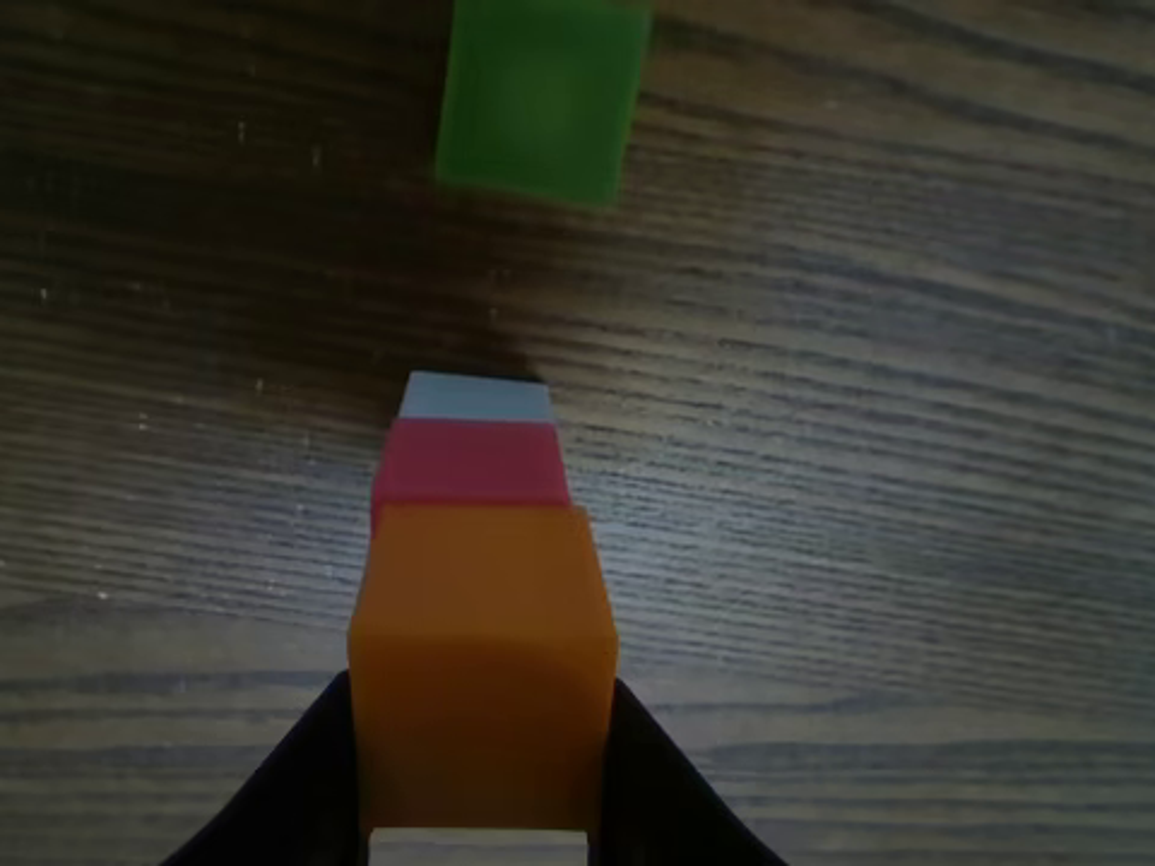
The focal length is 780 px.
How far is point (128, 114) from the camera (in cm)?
13.0
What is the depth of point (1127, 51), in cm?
12.5
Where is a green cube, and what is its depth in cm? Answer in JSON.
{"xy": [547, 56], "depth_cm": 10.1}
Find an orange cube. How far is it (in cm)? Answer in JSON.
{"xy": [482, 645], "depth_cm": 8.0}
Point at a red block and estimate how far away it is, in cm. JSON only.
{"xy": [455, 460], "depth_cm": 11.1}
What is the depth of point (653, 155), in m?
0.131
